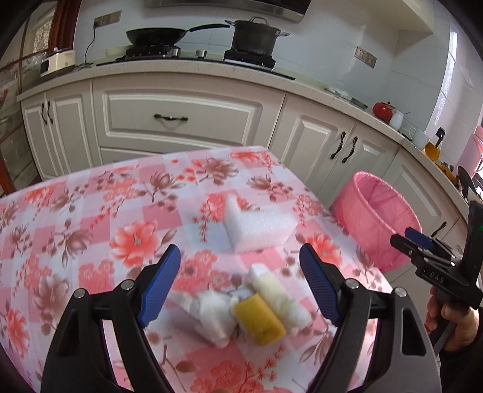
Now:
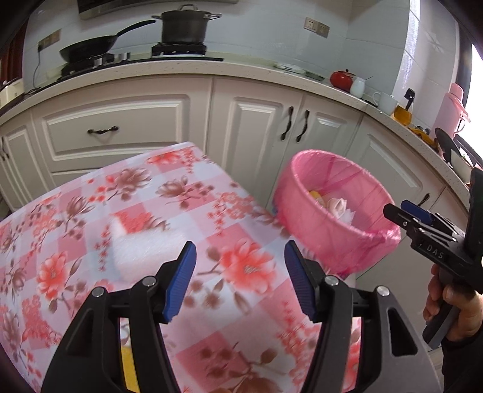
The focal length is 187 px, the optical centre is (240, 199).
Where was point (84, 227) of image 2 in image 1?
[176, 201]
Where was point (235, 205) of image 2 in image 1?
[310, 205]
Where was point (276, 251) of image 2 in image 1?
[340, 243]
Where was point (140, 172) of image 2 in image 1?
[226, 163]
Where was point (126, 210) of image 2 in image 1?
[221, 193]
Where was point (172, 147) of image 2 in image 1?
[250, 148]
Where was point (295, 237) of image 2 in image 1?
[351, 235]
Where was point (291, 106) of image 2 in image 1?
[344, 131]
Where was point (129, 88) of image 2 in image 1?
[208, 84]
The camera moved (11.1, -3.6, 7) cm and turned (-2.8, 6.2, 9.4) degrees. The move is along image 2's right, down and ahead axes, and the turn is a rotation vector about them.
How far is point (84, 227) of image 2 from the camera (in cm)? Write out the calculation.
Match in image 1: (176, 201)
Lens distortion: too large to triangulate
Depth ≈ 21.6 cm
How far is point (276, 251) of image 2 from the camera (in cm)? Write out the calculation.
Match in image 1: (340, 243)
Lens distortion: too large to triangulate
Depth ≈ 25.7 cm
